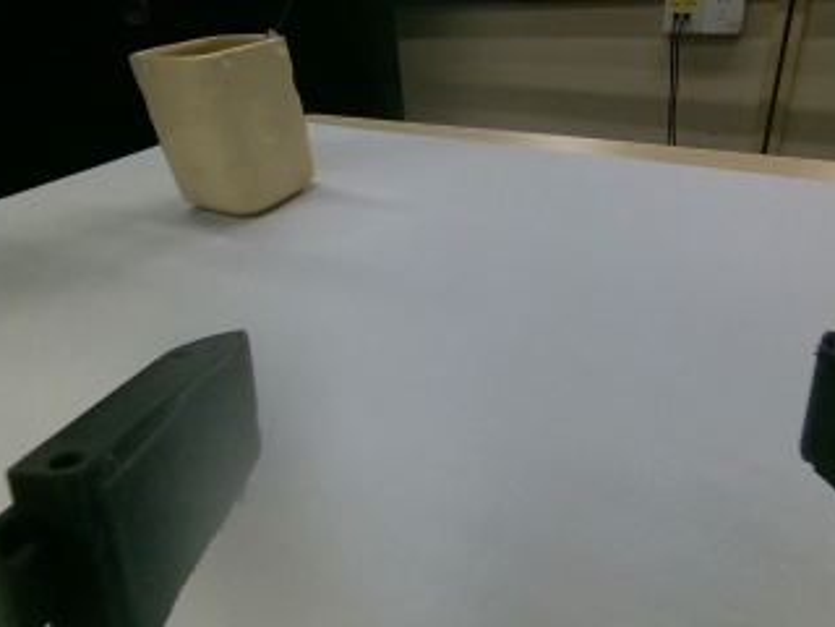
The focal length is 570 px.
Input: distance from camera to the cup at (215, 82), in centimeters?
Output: 35.2
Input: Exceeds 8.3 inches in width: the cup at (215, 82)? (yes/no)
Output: no
